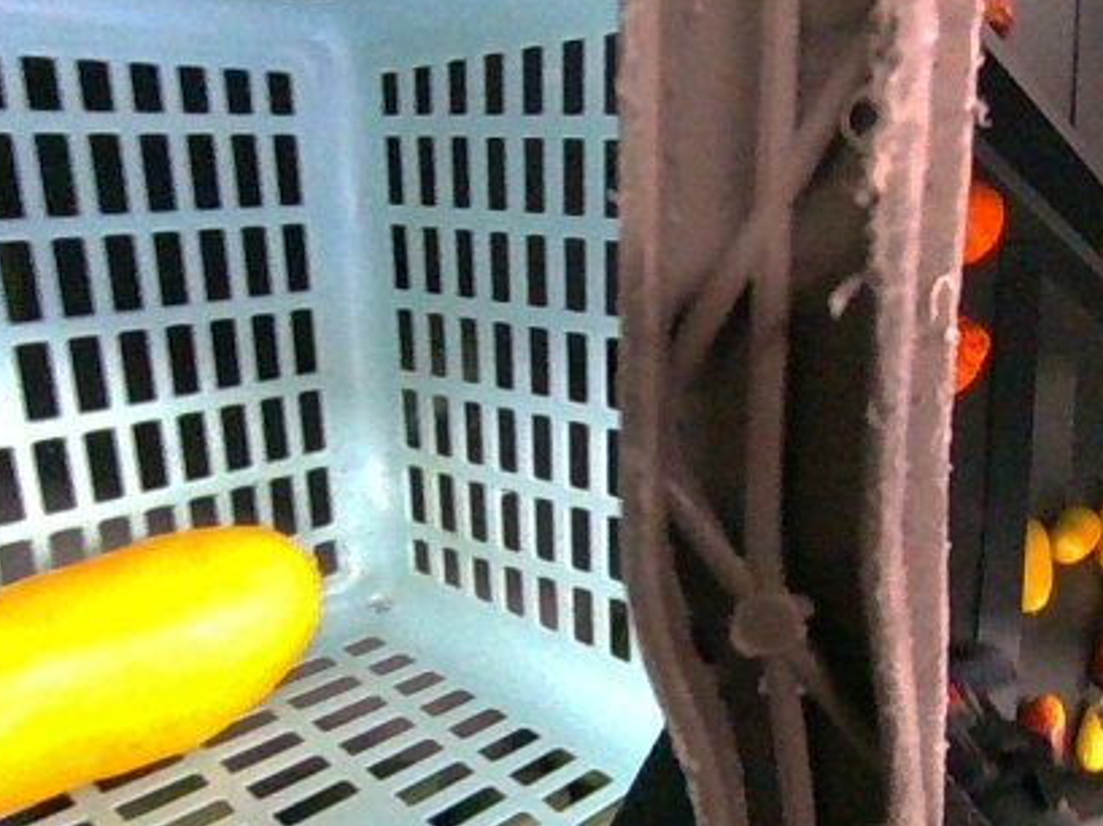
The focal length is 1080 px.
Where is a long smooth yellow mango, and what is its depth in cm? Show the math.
Position in the image: (95, 665)
Edge pixels: (54, 570), (121, 772)
Apparent size = sqrt((121 - 54)^2 + (772 - 570)^2) = 213 px
Physical size ≈ 5.6 cm
Depth = focal length * physical size / apparent size = 1080 * 5.6 / 213 = 28.4 cm
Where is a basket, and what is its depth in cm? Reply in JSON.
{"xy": [222, 152], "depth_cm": 31.5}
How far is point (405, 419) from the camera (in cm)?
36.2
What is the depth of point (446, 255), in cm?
33.1
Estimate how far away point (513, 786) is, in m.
0.305
